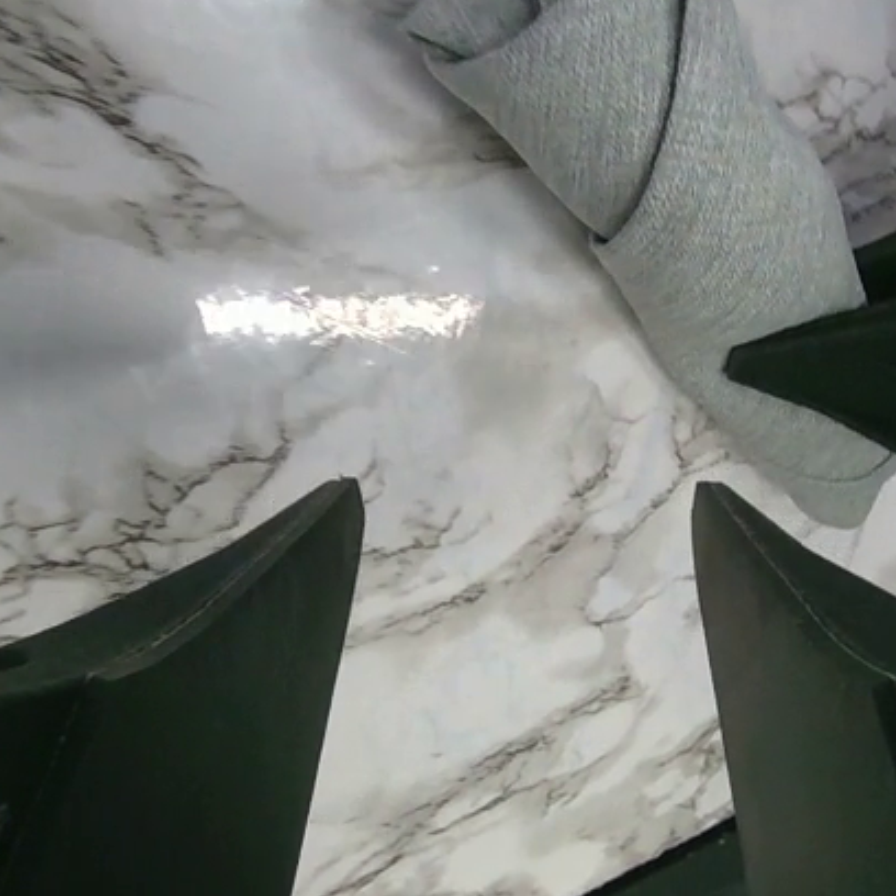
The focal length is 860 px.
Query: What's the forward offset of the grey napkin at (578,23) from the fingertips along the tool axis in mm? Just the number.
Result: 73
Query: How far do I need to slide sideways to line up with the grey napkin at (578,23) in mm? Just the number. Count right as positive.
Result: +10
